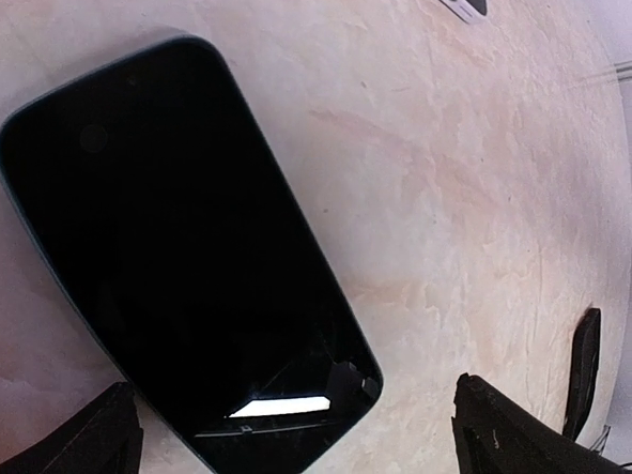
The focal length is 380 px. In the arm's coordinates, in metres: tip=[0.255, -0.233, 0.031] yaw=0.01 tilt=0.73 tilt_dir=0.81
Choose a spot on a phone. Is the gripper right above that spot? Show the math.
Phone: pixel (178, 248)
Going straight down, the gripper lands at: (265, 384)
Error right in the image ~ -0.026 m
Error up in the image ~ 0.043 m
Image right, in the arm's axes = (cos(yaw), sin(yaw)) = (cos(0.01), sin(0.01)) = (1.000, 0.010)
Image up, in the arm's axes = (-sin(yaw), cos(yaw)) = (-0.010, 1.000)
Move = error right * image right + error up * image up = -0.026 * (1.000, 0.010) + 0.043 * (-0.010, 1.000) = (-0.026, 0.043) m
Goal = tip + move = (0.255, -0.233) + (-0.026, 0.043) = (0.229, -0.190) m
Distance to move = sqrt((-0.026)**2 + 0.043**2) = 0.050 m
Lined up (within 0.02 m)? 0.050 >= 0.02, so no
